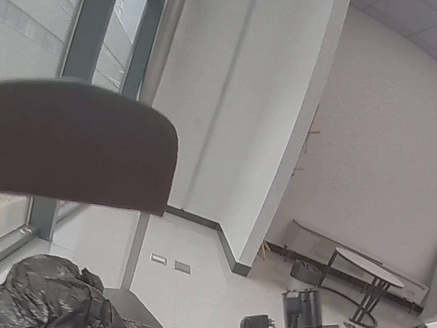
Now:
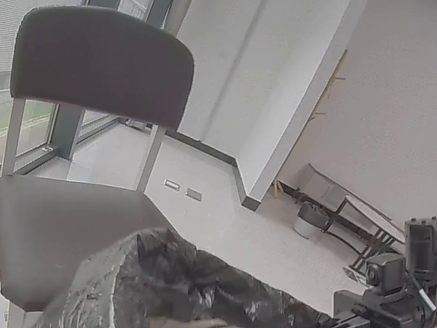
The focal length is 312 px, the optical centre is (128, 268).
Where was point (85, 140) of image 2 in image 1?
[66, 218]
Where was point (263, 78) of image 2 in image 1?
[239, 141]
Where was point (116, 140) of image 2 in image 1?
[98, 215]
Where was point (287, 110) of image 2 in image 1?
[268, 170]
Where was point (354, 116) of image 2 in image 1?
[333, 167]
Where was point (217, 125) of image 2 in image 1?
[198, 191]
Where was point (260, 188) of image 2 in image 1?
[249, 252]
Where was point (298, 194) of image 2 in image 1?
[287, 252]
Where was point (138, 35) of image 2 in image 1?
[106, 110]
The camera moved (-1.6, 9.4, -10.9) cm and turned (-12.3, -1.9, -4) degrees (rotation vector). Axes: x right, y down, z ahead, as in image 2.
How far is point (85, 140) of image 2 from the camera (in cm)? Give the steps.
Same point in image 1: (66, 218)
Lens distortion: too large to triangulate
Estimated depth ≈ 226.6 cm
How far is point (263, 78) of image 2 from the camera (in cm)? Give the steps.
Same point in image 1: (239, 141)
Lens distortion: too large to triangulate
Estimated depth ≈ 270.1 cm
